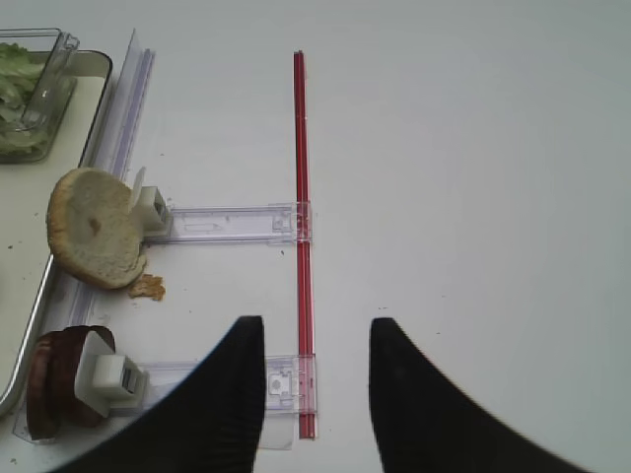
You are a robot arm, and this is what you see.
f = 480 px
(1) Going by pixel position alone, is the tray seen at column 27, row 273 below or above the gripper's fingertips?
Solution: The tray seen at column 27, row 273 appears above the gripper's fingertips in the 2D image.
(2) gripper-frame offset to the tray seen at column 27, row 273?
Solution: The fingertips will meet the tray seen at column 27, row 273 after a gripper-frame move of 0.222 metres to the left, 0.100 metres down and 0.235 metres forward.
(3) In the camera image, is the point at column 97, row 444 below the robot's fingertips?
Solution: Yes.
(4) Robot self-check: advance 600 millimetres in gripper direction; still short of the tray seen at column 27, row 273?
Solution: no
